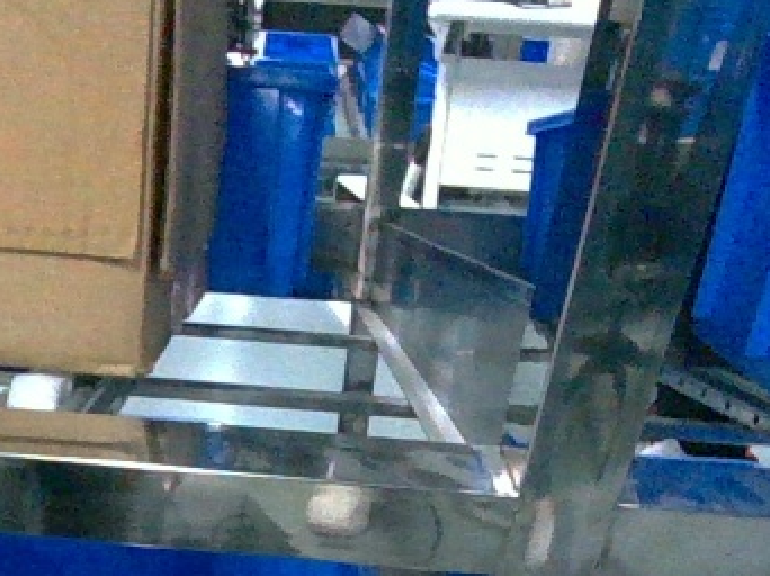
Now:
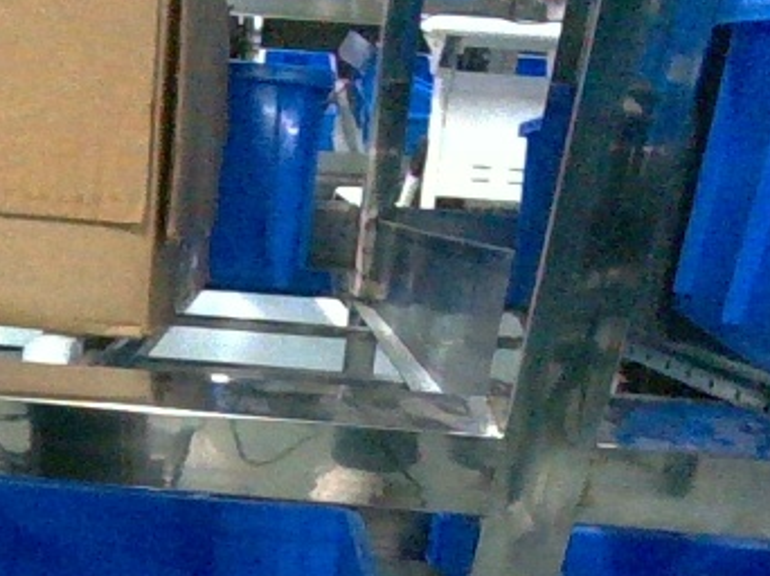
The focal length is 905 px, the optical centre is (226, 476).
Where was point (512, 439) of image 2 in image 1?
[528, 497]
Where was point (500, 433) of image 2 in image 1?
[515, 490]
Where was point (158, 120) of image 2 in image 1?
[151, 148]
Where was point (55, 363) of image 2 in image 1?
[44, 408]
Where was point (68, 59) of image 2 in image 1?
[54, 84]
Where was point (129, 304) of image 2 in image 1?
[121, 343]
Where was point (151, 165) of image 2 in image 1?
[144, 196]
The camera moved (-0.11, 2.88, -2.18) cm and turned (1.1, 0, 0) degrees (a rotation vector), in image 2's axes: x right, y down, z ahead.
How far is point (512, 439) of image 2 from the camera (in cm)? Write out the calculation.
In image 1: (528, 497)
Lens distortion: small
Without the rotation = (528, 497) rotated by (-1.1, 0, 0) degrees = (528, 514)
Disparity in y = 514 - 439 = 75 px
Pixels from centre = 514 - 476 = 38 px
Depth = (focal length × move down - pixels from centre × move ahead) / disparity = (905 × 2.88 - 38 × (-2.18)) / 75 = (2606.4 - (-82.84)) / 75 = 2689.24 / 75 = 35.9 cm
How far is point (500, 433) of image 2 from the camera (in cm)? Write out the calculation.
In image 1: (515, 490)
Lens distortion: small
Without the rotation = (515, 490) rotated by (-1.1, 0, 0) degrees = (515, 507)
Disparity in y = 507 - 433 = 74 px
Pixels from centre = 507 - 476 = 31 px
Depth = (focal length × move down - pixels from centre × move ahead) / disparity = (905 × 2.88 - 31 × (-2.18)) / 74 = (2606.4 - (-67.58)) / 74 = 2673.98 / 74 = 36.1 cm
